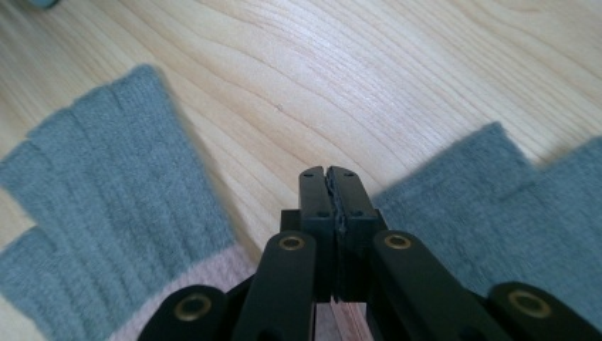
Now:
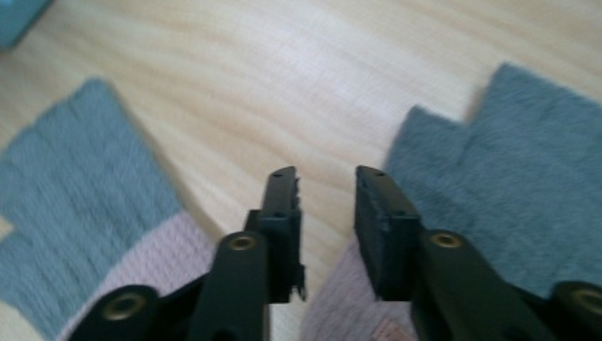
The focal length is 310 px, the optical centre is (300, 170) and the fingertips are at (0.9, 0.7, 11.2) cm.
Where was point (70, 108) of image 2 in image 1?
[113, 95]
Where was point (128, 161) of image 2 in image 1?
[177, 173]
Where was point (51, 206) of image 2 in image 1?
[83, 210]
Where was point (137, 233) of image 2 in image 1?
[182, 262]
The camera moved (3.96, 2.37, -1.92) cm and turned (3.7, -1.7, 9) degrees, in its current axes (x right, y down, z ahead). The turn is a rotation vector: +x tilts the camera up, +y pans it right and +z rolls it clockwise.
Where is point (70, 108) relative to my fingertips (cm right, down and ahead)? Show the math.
Same point in image 1: (113, 95)
Lens distortion: small
With the camera's turn undone = (113, 95) rotated by (-3.7, 1.7, -9) degrees = (120, 145)
Disparity in x = 120 - 70 = 50 px
Pixels from centre = 120 - 300 = -180 px
Depth = (focal length * move right - pixels from centre * move ahead) / disparity = (310 * 3.96 - (-180) * (-1.92)) / 50 = (1227.6 - 345.6) / 50 = 882 / 50 = 17.6 cm
Right of the camera ≈ -13.2 cm
Down from the camera ≈ -3.6 cm
Offset = (right, down, depth) - fingertips = (-13.2, -3.6, 17.6) - (0.9, 0.7, 11.2) = (-14.1, -4.3, 6.4) cm
If I closed now, would that point be between the fingertips? no
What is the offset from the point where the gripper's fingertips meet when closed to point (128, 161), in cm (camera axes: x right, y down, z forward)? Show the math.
Same point in image 1: (177, 173)
Lens distortion: small
With the camera's turn undone = (177, 173) rotated by (-3.7, 1.7, -9) degrees = (190, 211)
Disparity in x = 190 - 128 = 62 px
Pixels from centre = 190 - 300 = -110 px
Depth = (focal length * move right - pixels from centre * move ahead) / disparity = (310 * 3.96 - (-110) * (-1.92)) / 62 = (1227.6 - 211.2) / 62 = 1016.4 / 62 = 16.4 cm
Right of the camera = (x - centre x) * depth / focal length = (128 - 300) * 16.4 / 310 = -9.1 cm
Down from the camera = (y - centre y) * depth / focal length = (161 - 170) * 16.4 / 310 = -0.5 cm
Offset = (right, down, depth) - fingertips = (-9.1, -0.5, 16.4) - (0.9, 0.7, 11.2) = (-10.0, -1.2, 5.2) cm
If I closed now, would that point be between the fingertips? no
